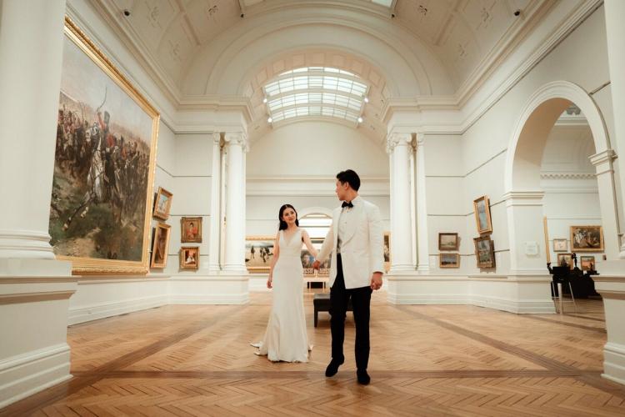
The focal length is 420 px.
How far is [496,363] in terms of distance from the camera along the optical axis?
4.46 metres

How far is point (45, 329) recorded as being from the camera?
346cm

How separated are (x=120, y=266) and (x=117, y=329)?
2.37 meters

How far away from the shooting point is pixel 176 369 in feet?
13.8

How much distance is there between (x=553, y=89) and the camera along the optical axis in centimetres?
844

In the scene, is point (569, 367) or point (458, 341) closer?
point (569, 367)

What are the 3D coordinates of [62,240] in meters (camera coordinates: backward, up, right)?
(-6.86, -0.53, -4.12)

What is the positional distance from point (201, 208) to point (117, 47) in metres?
5.31

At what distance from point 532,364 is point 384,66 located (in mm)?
11779

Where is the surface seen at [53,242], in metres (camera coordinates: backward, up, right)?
(-6.55, -0.53, -4.08)

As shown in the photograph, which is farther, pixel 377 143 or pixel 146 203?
pixel 377 143

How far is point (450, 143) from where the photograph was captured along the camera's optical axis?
44.6 feet

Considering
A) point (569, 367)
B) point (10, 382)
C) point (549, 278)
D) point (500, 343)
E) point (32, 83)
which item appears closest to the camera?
point (10, 382)

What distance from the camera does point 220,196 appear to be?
1363 cm

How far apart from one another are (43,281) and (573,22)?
9235mm

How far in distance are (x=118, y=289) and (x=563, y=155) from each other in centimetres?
1791

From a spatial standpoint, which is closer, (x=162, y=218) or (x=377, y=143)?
(x=162, y=218)

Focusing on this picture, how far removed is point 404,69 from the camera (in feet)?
46.2

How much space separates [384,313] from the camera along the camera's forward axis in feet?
33.0

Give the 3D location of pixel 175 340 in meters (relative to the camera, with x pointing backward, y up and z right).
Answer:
(-5.95, -1.89, -1.96)

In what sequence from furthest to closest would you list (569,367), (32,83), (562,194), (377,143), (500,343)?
(377,143) → (562,194) → (500,343) → (569,367) → (32,83)

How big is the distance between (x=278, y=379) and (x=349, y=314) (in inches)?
255

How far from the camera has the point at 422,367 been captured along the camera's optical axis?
429cm
